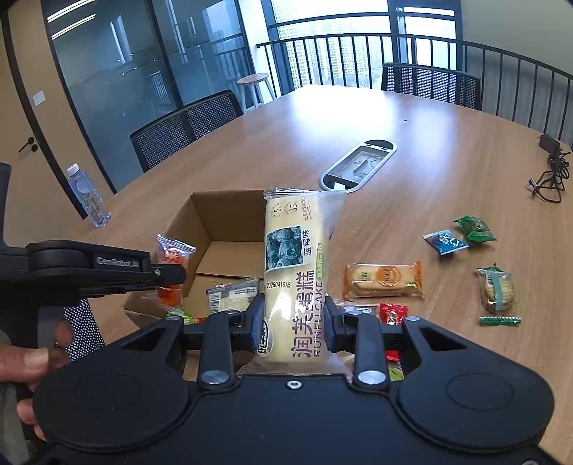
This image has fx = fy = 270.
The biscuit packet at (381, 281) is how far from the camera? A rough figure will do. 0.31 meters
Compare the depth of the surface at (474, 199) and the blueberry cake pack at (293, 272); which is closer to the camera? the blueberry cake pack at (293, 272)
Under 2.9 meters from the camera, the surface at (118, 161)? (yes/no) yes
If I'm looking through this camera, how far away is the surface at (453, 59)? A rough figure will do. 1.20 meters
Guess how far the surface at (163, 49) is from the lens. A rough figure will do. 1.55 meters
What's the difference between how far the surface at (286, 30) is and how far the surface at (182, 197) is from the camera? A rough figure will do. 1.46 meters
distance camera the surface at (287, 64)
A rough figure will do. 2.11 meters
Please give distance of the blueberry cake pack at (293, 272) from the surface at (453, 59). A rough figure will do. 1.87 meters
